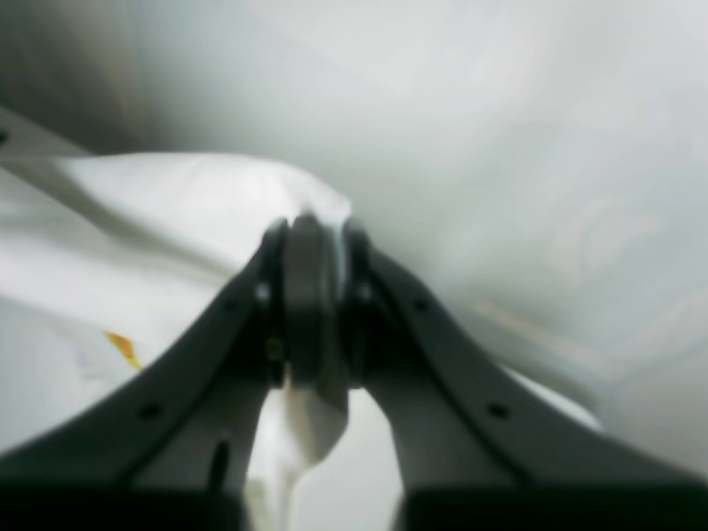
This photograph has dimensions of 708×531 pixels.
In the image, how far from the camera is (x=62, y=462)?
4.6 cm

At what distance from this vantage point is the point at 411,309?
8.2 centimetres

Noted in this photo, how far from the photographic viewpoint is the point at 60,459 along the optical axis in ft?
0.15

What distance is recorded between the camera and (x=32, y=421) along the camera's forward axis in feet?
1.34

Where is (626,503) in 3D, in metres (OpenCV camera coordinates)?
(0.026, 0.022, 0.040)

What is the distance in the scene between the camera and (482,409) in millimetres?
60

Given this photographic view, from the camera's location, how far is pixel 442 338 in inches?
2.95

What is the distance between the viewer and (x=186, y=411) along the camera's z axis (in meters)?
0.06

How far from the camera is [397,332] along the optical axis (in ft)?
0.26

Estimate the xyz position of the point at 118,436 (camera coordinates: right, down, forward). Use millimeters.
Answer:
(-31, 22, 51)

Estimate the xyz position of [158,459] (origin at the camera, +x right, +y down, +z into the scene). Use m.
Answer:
(-0.025, 0.025, 0.050)

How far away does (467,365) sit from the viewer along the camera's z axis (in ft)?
0.23
